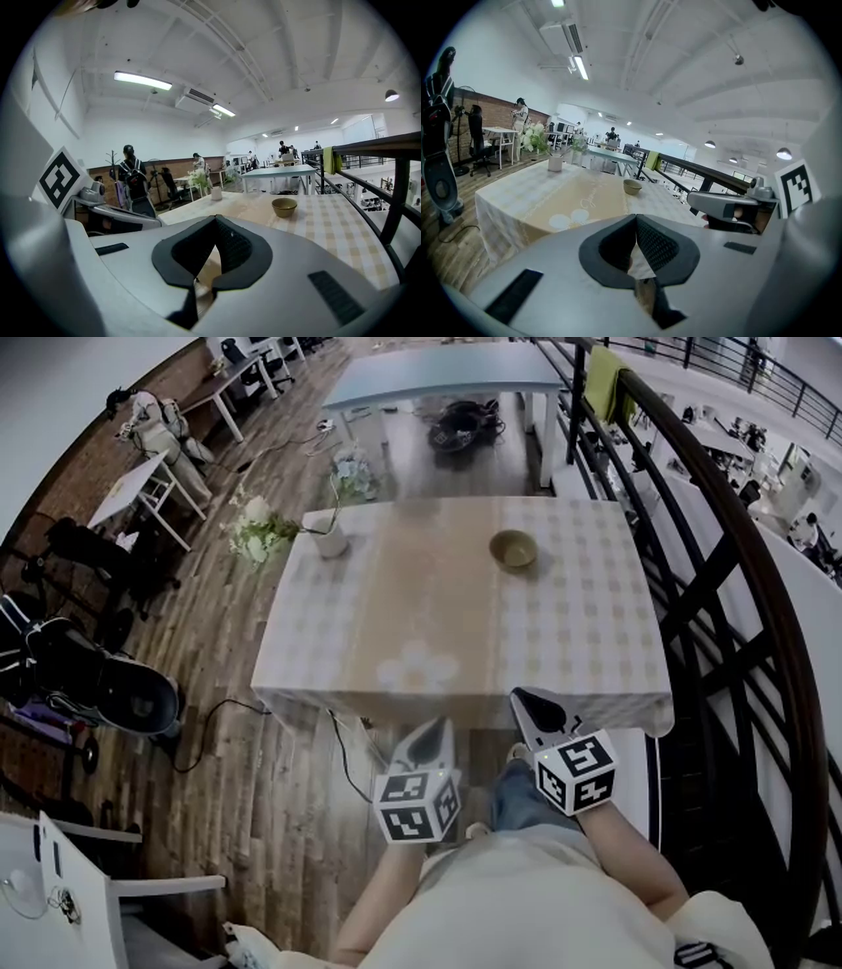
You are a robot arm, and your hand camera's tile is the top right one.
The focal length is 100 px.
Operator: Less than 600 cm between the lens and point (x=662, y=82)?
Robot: Yep
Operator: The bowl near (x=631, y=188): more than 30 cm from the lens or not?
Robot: Yep
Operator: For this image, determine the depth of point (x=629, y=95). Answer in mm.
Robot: 3627 mm
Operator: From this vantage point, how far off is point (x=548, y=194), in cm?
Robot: 30.5 cm
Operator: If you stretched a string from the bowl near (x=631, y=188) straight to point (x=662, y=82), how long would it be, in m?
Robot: 3.892 m
